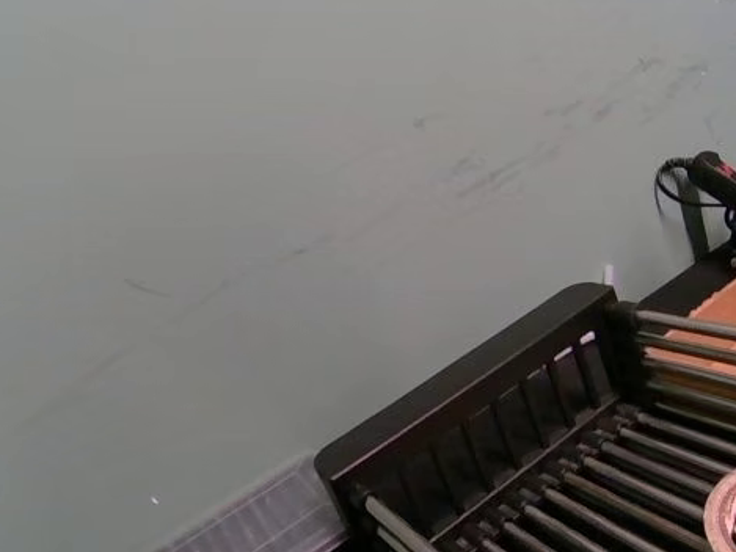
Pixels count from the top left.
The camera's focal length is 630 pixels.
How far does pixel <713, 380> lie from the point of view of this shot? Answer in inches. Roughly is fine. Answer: 15 inches, roughly.
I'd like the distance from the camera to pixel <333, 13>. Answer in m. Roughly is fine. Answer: About 0.41 meters from the camera.
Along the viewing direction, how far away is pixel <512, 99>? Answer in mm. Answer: It's 499 millimeters away.
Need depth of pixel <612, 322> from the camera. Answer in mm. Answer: It's roughly 426 millimeters from the lens.
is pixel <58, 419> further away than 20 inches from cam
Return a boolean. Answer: False
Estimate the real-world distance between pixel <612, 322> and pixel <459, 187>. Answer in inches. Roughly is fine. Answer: About 6 inches.
